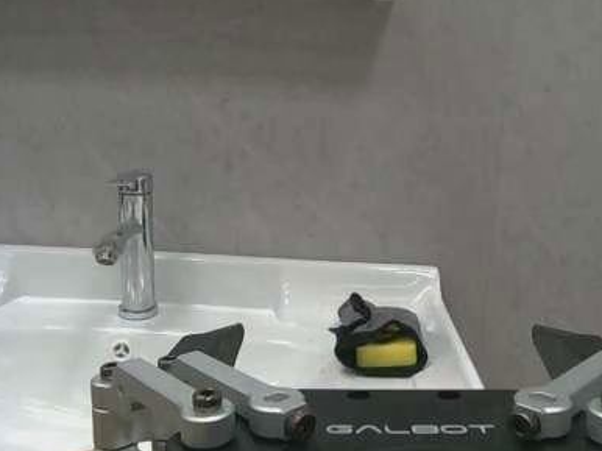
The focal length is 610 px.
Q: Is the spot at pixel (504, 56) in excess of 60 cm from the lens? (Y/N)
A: Y.
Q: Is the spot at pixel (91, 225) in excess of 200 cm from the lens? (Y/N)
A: N.
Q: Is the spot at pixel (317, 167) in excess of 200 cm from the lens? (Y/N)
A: N.
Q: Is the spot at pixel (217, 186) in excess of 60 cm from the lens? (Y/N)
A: Y.
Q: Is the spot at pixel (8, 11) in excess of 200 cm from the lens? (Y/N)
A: N.
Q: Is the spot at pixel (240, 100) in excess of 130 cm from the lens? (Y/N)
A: N.
